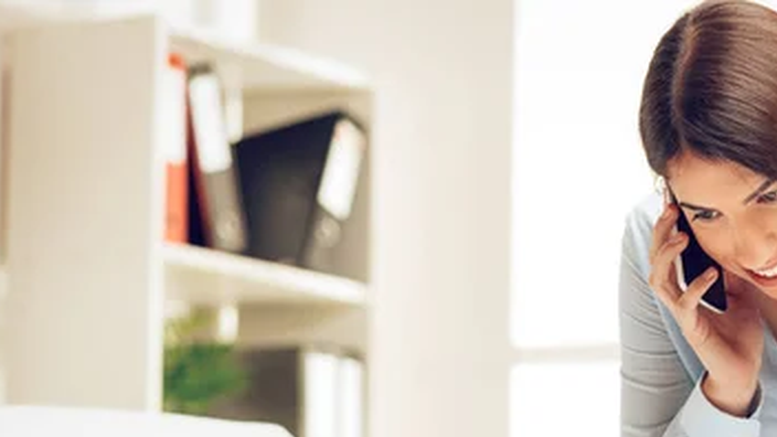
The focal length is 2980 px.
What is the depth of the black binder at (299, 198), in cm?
584.4
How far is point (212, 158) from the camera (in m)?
5.614
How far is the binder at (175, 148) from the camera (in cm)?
553.2
